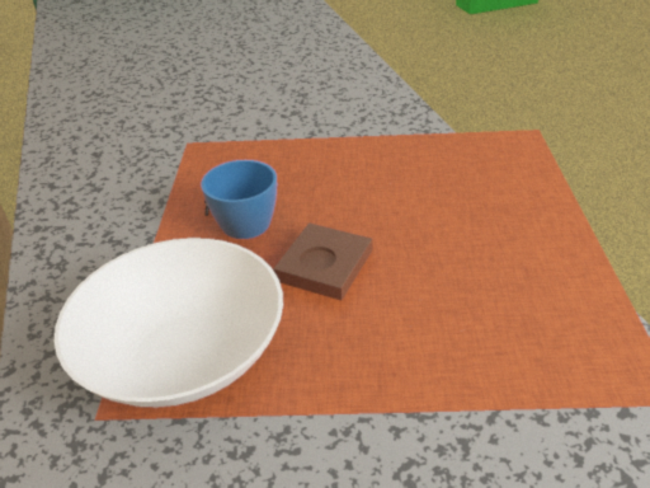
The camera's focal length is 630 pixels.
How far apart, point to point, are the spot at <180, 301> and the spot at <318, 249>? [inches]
roughly 5.2 inches

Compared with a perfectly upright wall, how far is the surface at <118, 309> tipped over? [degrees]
roughly 43 deg

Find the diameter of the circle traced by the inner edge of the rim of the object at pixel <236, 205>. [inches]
roughly 2.6 inches

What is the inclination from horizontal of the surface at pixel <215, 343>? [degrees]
roughly 0 deg

